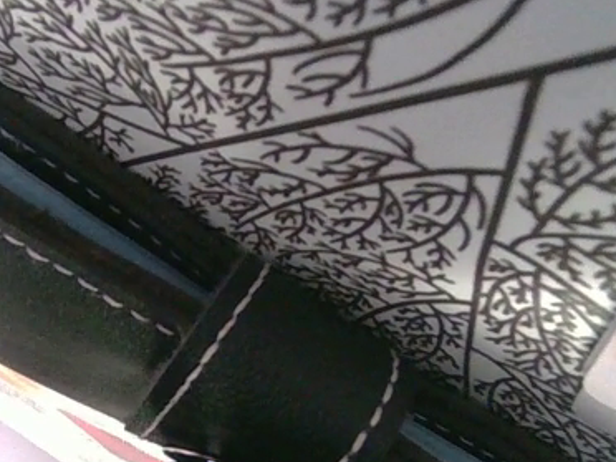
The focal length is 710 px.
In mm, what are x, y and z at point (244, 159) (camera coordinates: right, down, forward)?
(-6, -6, 61)

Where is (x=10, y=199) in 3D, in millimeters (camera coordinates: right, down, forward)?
(-30, -3, 69)

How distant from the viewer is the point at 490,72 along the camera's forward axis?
0.041 m

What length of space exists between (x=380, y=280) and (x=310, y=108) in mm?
22

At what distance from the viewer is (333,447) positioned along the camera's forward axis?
73 millimetres

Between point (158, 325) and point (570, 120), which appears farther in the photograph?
point (158, 325)

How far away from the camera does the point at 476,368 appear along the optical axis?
2.92 inches

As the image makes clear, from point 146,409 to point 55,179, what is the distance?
2.9 centimetres

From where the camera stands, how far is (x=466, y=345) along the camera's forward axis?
71 mm

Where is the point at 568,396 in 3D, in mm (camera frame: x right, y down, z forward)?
(24, 15, 69)

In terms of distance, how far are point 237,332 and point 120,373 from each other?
0.078ft

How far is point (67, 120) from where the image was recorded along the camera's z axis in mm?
71

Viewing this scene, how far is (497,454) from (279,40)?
2.16 inches

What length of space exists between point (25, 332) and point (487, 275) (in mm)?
60

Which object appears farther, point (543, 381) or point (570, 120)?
point (543, 381)

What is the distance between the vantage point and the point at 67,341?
0.280ft

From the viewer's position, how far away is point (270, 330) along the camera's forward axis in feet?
0.233

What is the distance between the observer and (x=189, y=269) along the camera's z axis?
0.075 m

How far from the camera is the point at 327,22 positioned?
0.044 m

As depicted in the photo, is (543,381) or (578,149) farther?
(543,381)
